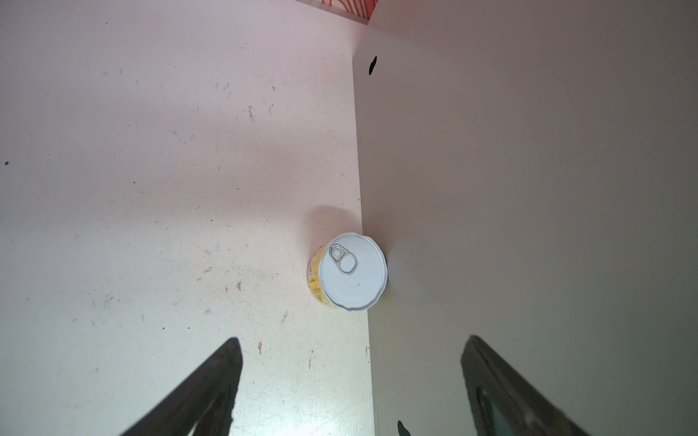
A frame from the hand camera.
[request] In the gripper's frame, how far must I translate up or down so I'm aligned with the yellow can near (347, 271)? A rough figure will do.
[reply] Down 7 centimetres.
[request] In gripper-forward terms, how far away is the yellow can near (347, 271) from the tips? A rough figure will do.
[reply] Roughly 13 centimetres.
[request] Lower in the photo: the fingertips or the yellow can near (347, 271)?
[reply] The fingertips.
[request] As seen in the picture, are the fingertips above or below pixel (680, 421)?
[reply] Above.
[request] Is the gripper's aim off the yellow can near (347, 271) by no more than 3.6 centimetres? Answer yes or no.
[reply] no
